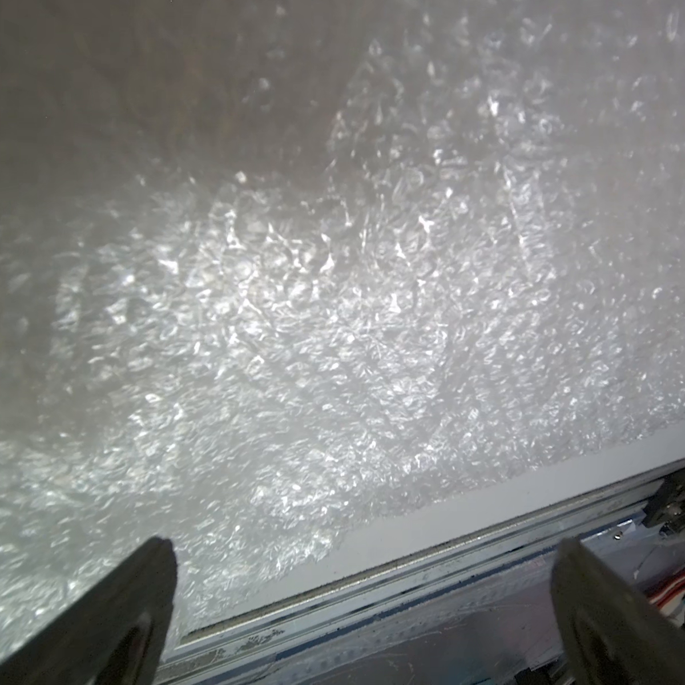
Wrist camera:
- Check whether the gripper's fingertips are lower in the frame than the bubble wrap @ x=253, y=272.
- yes
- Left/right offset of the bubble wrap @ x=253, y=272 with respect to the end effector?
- 3.1 cm to the left
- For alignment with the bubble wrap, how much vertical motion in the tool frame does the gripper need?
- 5.6 cm up
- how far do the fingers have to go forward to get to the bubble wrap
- 4.1 cm
